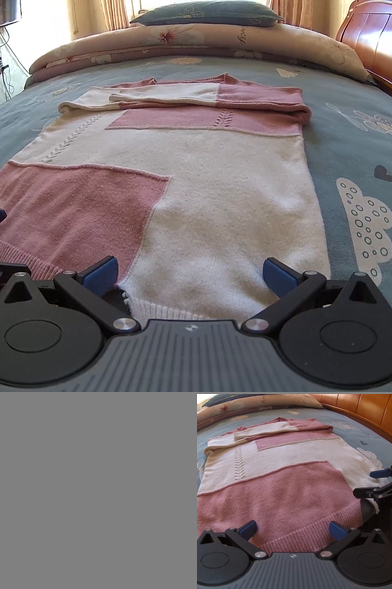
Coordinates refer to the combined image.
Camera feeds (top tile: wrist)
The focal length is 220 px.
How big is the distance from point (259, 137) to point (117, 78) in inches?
21.95

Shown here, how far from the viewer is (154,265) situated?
15.2 centimetres

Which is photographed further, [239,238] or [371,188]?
[371,188]

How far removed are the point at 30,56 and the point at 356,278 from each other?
2.487m

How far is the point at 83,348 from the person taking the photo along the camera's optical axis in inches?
1.66

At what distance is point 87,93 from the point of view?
458 millimetres

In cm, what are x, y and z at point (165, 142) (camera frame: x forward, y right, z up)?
(27.0, -3.7, 6.6)

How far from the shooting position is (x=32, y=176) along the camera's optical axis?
244mm

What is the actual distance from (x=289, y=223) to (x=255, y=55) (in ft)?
3.061

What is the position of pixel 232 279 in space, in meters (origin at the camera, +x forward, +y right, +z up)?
(0.143, 0.025, -0.055)

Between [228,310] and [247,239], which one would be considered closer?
[228,310]

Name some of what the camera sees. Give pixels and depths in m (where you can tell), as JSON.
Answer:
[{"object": "blue-grey floral bedspread", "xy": [364, 150], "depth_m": 0.262}, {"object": "pillow", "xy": [205, 12]}, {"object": "rolled floral quilt", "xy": [199, 39], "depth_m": 0.804}]

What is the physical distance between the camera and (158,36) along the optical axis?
0.826 m

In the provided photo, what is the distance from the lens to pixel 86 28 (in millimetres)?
1962

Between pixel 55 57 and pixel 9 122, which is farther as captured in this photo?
pixel 55 57

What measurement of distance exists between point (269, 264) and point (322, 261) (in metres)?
0.056

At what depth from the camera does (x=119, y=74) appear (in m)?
0.647

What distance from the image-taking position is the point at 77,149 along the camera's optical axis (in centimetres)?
28.1
